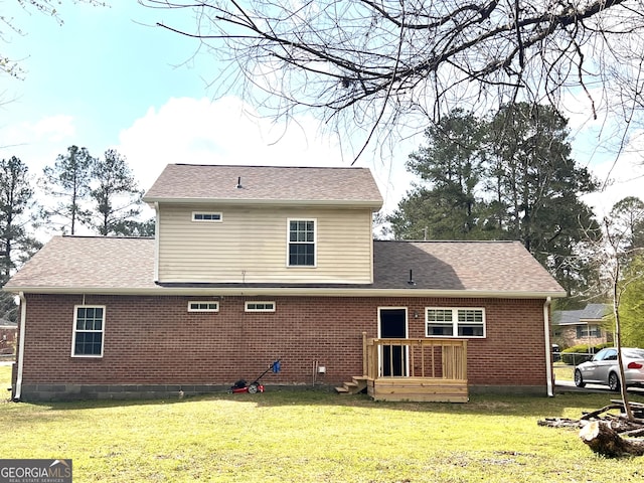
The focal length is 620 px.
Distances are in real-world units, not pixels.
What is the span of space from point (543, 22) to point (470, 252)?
59.5ft

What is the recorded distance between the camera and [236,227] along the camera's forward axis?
57.4ft

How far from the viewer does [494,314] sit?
56.3ft

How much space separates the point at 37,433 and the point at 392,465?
21.4 feet

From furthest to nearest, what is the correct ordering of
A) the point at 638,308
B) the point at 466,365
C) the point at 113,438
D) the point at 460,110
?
the point at 638,308 > the point at 466,365 > the point at 113,438 > the point at 460,110

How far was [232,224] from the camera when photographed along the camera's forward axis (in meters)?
17.5

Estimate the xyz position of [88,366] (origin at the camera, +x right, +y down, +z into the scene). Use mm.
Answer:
(-6281, 3364, 16531)

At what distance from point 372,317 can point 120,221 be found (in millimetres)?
31074

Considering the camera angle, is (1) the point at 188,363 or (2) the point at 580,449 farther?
(1) the point at 188,363

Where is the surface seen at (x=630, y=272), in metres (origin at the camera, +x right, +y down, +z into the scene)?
(9.99, 0.99, 19.94)

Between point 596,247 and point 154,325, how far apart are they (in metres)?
11.2

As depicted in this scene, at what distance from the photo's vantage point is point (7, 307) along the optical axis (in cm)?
4956

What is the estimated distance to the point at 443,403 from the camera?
14.8 metres

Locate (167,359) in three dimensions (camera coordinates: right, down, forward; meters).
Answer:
(-4.18, 3.20, 16.67)

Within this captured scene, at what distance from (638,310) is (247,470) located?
21445 mm

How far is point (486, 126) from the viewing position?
326 centimetres

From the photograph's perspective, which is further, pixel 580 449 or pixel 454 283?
pixel 454 283

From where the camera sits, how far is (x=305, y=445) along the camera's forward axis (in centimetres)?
912

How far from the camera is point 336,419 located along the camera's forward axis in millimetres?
12086

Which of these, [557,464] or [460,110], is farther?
[557,464]

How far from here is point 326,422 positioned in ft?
38.3

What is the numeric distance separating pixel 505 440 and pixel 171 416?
21.7 feet

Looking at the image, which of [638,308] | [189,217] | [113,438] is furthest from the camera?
[638,308]
